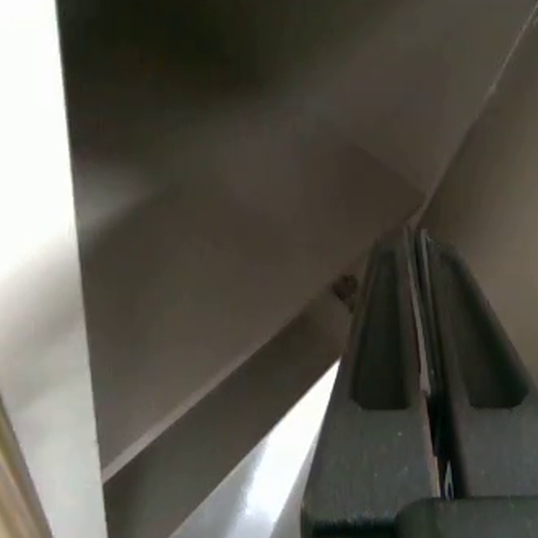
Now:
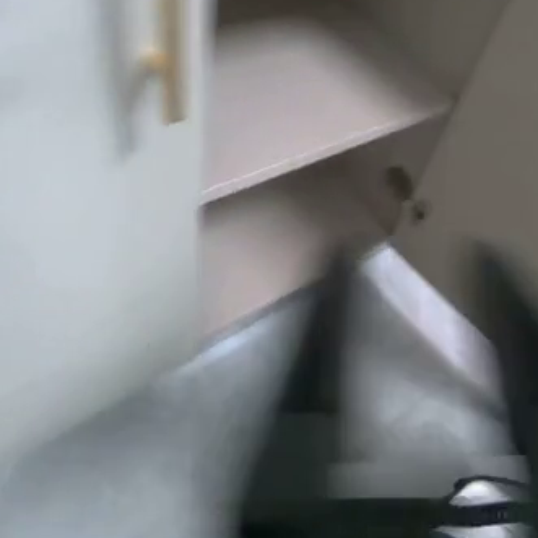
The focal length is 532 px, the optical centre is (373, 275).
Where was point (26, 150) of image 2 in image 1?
out of view
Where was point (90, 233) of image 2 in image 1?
out of view
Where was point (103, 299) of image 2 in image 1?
out of view
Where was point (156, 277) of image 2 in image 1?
out of view
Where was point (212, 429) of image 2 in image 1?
out of view
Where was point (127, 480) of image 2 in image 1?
out of view
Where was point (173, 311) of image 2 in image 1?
out of view
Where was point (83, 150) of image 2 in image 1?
out of view
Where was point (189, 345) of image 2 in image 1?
out of view
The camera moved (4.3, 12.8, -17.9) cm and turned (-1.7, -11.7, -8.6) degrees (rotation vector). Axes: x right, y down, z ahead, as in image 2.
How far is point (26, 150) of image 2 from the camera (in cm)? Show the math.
Same point in image 1: out of view, so can't triangulate
Depth ≈ 29.7 cm
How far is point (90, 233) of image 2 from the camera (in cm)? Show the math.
Same point in image 1: out of view, so can't triangulate
Depth ≈ 38.4 cm
